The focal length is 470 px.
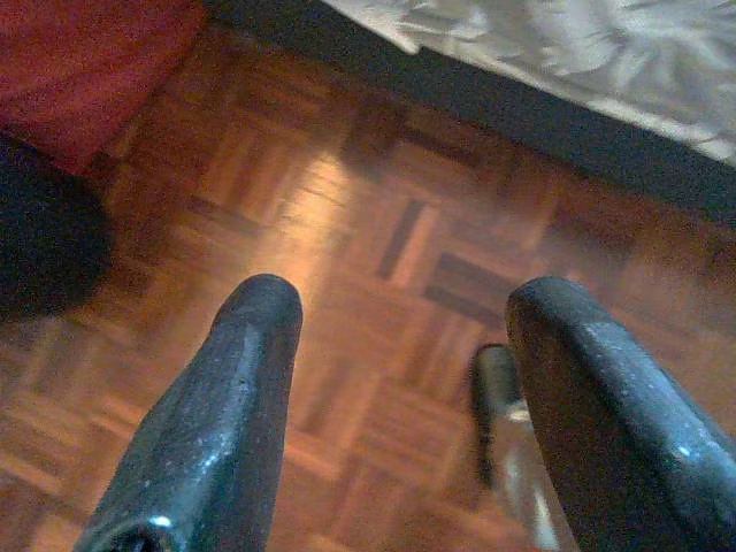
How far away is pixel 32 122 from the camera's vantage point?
1.848ft

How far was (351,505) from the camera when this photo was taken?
0.65 meters

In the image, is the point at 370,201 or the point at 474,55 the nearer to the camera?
the point at 474,55

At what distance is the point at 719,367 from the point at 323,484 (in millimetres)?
600

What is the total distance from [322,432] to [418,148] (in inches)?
17.04

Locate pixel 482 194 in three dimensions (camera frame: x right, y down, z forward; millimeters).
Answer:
(170, -121, 675)

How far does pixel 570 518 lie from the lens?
0.08 meters

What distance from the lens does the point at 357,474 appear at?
652mm

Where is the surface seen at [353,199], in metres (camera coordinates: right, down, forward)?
(-0.019, -0.114, 0.674)

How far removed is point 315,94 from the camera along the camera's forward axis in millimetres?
683

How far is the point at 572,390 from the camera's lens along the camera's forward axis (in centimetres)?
7.3

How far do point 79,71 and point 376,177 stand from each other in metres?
0.40

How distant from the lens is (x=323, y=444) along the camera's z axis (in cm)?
65.3

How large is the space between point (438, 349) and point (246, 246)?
12.38 inches

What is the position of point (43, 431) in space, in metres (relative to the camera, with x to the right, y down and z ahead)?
(-0.475, 0.227, 0.678)

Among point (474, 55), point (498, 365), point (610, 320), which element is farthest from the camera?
point (498, 365)

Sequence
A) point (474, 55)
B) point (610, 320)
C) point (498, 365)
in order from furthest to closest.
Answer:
point (498, 365) → point (474, 55) → point (610, 320)

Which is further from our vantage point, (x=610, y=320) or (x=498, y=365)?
(x=498, y=365)

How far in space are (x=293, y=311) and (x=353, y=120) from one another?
0.63 meters

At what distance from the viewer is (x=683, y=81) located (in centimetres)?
41.3

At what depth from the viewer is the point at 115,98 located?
2.087ft

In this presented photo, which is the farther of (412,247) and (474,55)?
(412,247)

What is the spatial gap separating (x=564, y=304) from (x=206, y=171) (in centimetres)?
67.5
